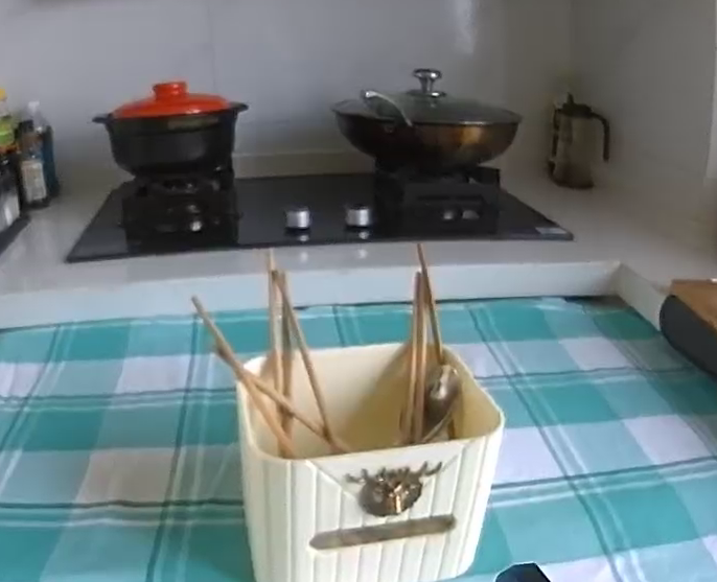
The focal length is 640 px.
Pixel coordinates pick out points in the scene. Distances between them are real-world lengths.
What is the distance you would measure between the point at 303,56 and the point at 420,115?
1.355 ft

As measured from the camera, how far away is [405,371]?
48.0cm

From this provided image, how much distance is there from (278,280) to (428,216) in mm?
584

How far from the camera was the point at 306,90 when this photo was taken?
50.42 inches

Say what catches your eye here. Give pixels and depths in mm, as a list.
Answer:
- spoon (438,392): 458 mm
- cream ribbed utensil holder (370,497): 367 mm

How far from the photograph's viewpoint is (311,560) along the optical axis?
0.381 meters

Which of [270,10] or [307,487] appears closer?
[307,487]

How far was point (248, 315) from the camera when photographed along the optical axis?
79.5 centimetres

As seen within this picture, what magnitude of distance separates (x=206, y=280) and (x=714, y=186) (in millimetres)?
832

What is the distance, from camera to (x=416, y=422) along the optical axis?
0.461 m

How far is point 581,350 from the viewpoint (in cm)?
75.2

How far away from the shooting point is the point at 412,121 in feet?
3.073

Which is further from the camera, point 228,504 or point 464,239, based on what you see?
point 464,239

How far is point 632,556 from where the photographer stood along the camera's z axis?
1.452 ft

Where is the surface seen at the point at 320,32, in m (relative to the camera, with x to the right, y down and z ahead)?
(-0.056, -0.525, 1.242)

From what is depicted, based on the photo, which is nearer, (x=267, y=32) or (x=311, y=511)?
(x=311, y=511)

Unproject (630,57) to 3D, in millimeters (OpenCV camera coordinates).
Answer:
(547, -460, 1131)

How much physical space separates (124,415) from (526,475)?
15.10 inches
